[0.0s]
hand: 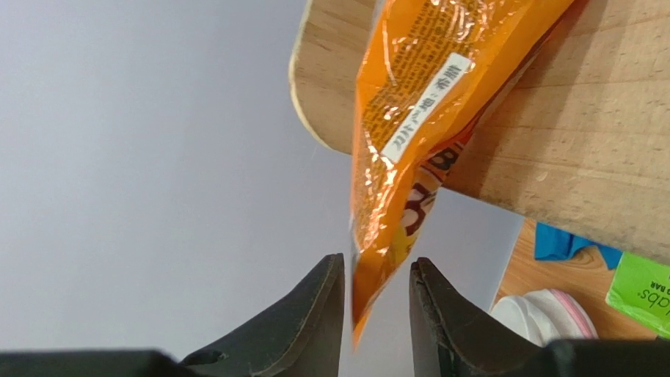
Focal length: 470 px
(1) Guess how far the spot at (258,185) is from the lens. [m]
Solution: ~0.681 m
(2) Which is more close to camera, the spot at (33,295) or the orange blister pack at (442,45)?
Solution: the orange blister pack at (442,45)
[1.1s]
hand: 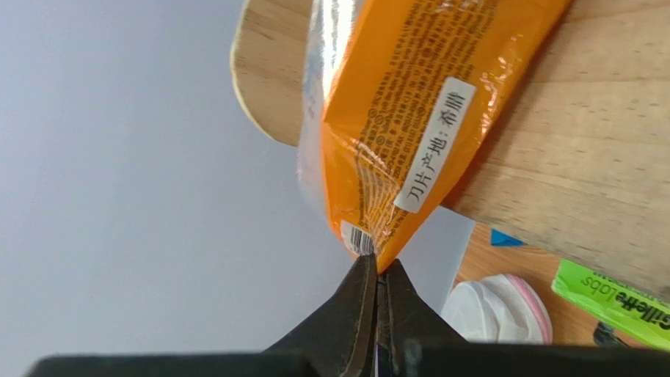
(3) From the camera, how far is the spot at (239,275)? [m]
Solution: ~0.722 m
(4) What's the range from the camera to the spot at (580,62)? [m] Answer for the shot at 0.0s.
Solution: ~0.114 m
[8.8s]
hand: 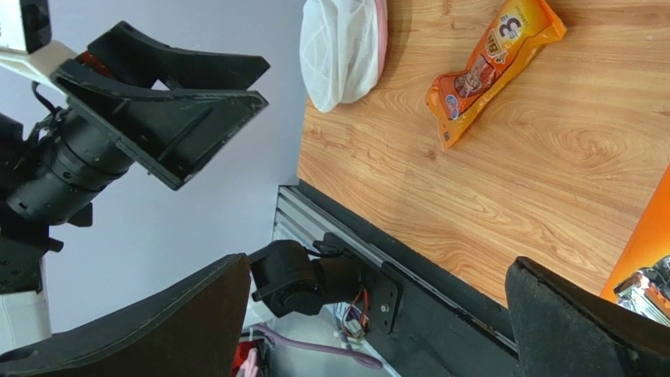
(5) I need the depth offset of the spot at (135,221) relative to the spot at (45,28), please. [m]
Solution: ~0.478 m
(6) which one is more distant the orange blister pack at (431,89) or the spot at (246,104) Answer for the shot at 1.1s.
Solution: the spot at (246,104)
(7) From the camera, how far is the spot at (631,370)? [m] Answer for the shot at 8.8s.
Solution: ~0.068 m
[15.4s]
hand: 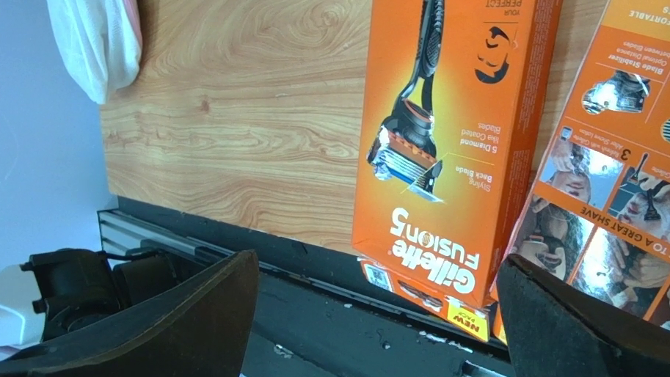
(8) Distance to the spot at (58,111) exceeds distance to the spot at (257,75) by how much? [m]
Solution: ~0.351 m
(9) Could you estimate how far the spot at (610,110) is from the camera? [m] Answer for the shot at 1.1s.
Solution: ~0.086 m
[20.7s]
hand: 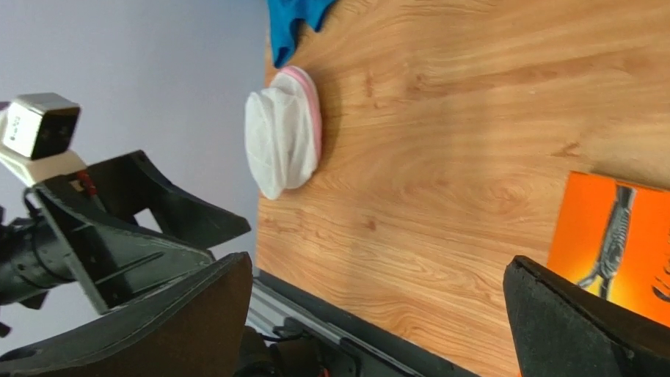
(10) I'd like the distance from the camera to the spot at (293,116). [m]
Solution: ~0.629 m
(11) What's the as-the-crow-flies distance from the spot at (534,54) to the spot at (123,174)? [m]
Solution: ~0.355 m
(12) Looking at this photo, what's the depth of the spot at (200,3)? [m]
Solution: ~0.832 m
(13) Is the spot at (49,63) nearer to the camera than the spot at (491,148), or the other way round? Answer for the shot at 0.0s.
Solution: the spot at (491,148)
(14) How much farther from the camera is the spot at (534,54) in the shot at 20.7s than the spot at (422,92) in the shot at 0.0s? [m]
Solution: 0.249 m
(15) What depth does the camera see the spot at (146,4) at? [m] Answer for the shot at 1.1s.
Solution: ~0.592 m
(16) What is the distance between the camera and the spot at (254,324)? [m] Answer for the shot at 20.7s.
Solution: ~0.854 m
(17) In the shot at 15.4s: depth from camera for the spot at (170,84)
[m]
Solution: ~0.544 m
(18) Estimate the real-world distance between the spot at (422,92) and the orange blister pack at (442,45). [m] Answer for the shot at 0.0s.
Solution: ~0.013 m
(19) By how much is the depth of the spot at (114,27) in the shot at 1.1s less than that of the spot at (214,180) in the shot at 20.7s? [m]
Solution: 0.290 m
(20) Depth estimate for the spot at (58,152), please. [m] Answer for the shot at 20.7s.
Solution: ~0.385 m
